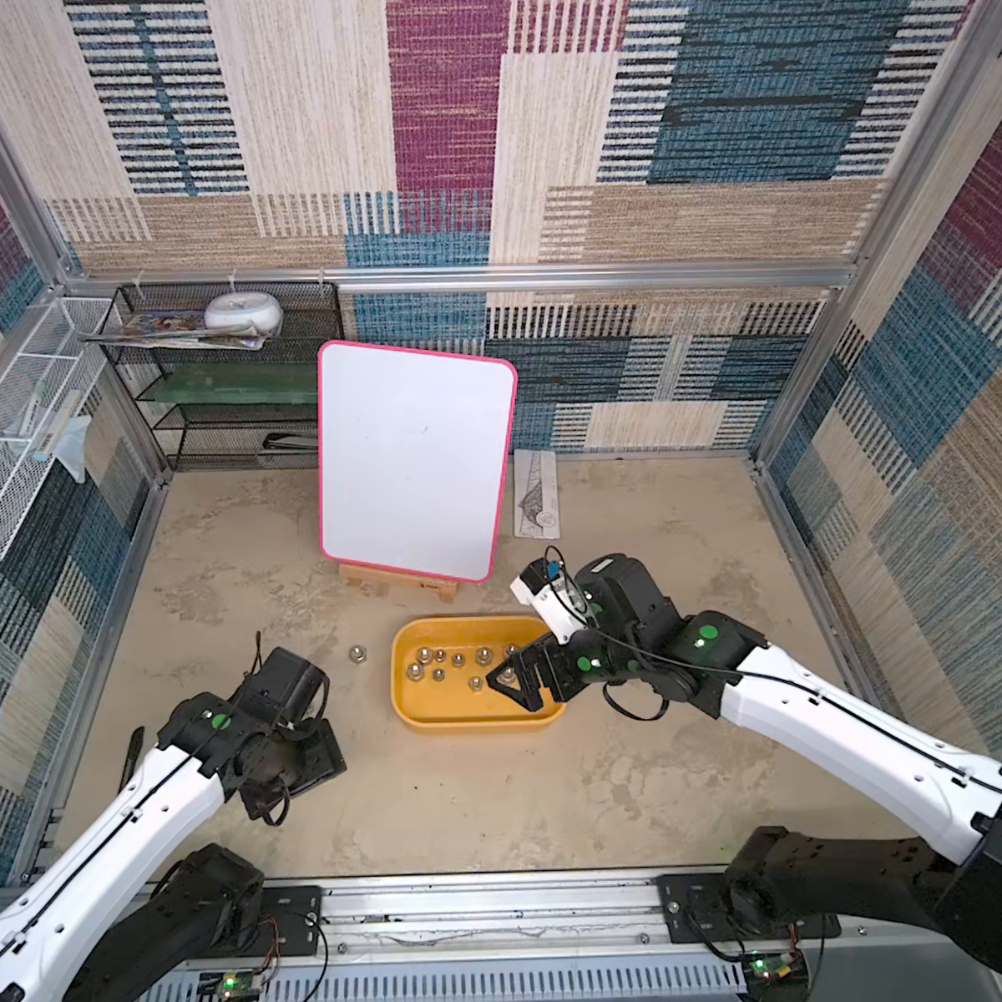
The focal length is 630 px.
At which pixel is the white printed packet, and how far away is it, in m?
(536, 468), 1.204 m
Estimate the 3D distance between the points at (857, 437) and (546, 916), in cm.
84.3
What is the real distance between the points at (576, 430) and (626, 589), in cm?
69.4
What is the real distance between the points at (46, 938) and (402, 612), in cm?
65.4
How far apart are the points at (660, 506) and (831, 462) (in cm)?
28.2
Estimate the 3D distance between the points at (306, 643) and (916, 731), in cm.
75.2
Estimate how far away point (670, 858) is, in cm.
79.4
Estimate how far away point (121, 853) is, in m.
0.459
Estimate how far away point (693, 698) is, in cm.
55.2
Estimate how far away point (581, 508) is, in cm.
115.5
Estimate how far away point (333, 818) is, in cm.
82.8
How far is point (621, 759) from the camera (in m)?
0.874
